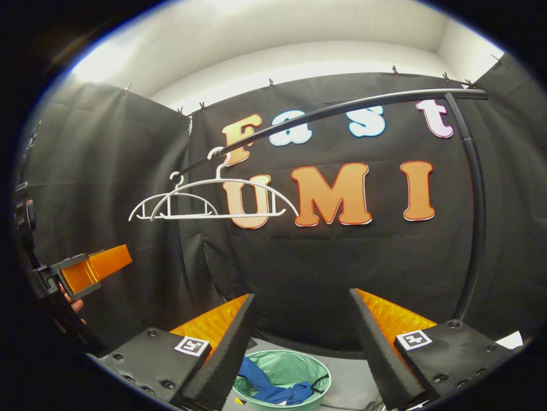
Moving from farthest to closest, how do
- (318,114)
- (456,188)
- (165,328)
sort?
(165,328) → (456,188) → (318,114)

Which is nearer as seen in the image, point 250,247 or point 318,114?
point 318,114

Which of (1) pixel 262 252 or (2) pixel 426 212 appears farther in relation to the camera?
(1) pixel 262 252

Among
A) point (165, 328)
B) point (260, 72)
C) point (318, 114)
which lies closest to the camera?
point (318, 114)

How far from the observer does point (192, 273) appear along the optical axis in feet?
4.034

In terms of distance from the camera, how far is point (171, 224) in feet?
3.543

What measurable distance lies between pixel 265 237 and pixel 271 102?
950mm

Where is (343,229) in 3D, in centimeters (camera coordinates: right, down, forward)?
(34.3, 13.2, 89.0)

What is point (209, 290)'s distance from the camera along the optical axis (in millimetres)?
1309

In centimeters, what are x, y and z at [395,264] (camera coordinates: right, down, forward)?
(59.9, 33.6, 77.9)

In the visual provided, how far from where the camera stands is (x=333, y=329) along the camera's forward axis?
0.929 meters

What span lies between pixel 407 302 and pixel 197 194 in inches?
61.68

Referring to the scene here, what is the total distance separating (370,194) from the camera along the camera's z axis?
0.818 metres

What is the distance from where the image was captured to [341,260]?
35.60 inches

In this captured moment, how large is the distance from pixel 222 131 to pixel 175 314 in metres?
1.427

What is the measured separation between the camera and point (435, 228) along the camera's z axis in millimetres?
679

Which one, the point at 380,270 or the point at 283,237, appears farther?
the point at 283,237

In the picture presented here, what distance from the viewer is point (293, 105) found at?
1004 mm

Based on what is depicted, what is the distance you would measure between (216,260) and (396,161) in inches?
52.78

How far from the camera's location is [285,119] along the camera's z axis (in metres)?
1.020

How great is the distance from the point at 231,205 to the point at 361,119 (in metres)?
0.932

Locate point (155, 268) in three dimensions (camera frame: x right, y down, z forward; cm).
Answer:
(-71.7, 40.7, 93.6)

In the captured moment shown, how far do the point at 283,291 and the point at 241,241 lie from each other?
17.23 inches
